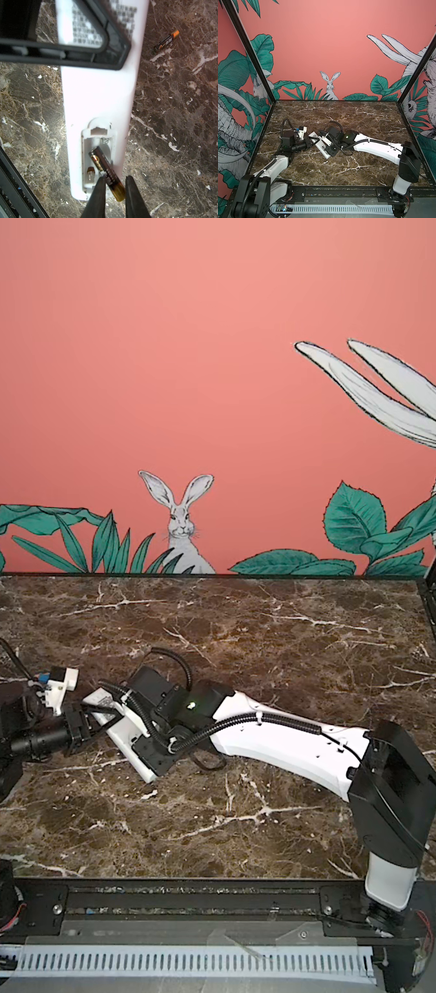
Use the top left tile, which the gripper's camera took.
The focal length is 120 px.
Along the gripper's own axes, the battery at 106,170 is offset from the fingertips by 0.6 cm to the left, 0.9 cm up and 0.4 cm forward.
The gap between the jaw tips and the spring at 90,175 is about 2.9 cm.
